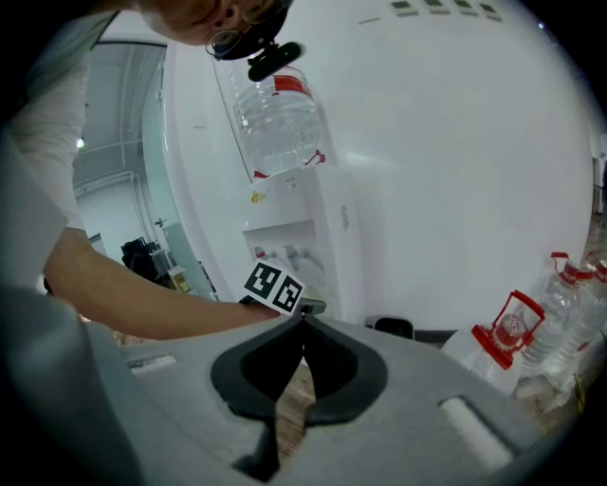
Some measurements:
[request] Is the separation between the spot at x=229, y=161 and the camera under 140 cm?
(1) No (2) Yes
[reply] (2) Yes
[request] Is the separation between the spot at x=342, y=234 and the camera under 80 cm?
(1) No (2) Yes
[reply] (2) Yes
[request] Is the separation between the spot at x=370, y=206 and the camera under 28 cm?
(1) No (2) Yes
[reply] (1) No
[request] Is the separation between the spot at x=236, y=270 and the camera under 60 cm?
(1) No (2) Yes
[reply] (1) No
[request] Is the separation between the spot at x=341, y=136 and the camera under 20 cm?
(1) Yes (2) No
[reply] (2) No
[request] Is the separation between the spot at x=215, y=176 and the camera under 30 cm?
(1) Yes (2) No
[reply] (2) No
